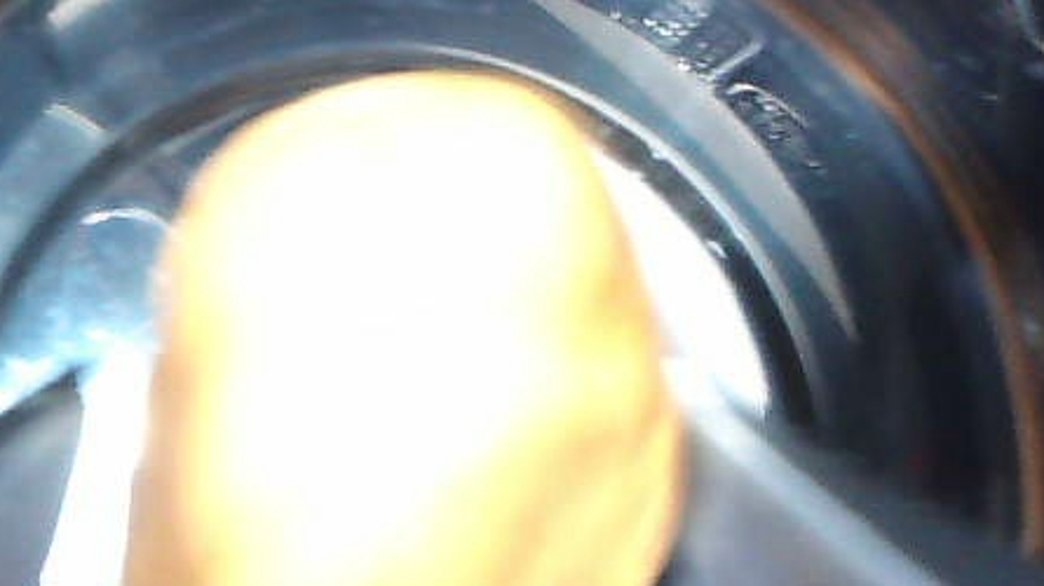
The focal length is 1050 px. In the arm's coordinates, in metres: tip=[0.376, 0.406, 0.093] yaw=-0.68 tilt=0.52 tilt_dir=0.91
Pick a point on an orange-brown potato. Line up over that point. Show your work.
Orange-brown potato: pixel (407, 397)
Going straight down, the gripper lands at: (376, 385)
Offset right in the image ≈ 0.003 m
Offset up in the image ≈ 0.001 m
Image right, in the arm's axes = (cos(yaw), sin(yaw)) = (cos(-0.68), sin(-0.68)) = (0.778, -0.629)
Image up, in the arm's axes = (-sin(yaw), cos(yaw)) = (0.629, 0.778)
Move = offset right · image right + offset up · image up = 0.003 · (0.778, -0.629) + 0.001 · (0.629, 0.778) = (0.003, -0.001) m
Target = tip + move = (0.376, 0.406) + (0.003, -0.001) = (0.379, 0.405) m
Distance to move = √(0.003² + (-0.001)²) = 0.003 m
Already lined up (within 0.02 m)? 0.003 < 0.02, so yes
